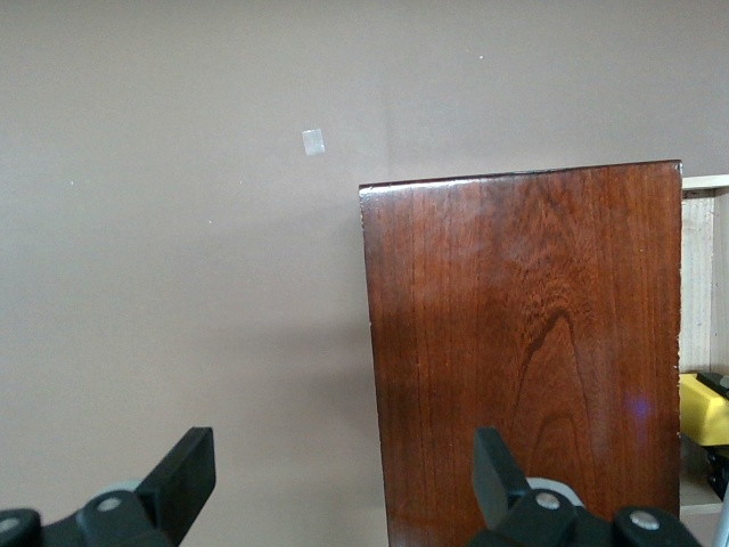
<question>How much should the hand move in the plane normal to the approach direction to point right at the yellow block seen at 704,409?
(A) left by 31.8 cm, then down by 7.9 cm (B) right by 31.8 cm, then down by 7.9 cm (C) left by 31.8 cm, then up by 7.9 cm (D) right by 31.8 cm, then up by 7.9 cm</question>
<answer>(B)</answer>
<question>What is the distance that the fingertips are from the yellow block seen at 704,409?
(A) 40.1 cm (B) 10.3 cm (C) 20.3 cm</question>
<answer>(A)</answer>
